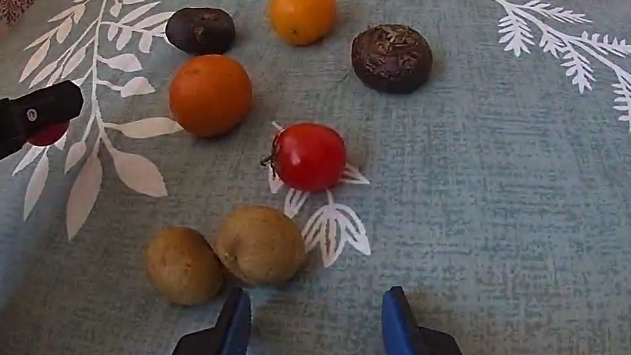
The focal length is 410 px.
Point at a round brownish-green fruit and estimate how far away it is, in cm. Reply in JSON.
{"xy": [185, 270], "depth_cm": 12.4}
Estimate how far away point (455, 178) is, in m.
0.15
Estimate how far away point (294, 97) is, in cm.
19.5
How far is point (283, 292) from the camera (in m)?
0.14
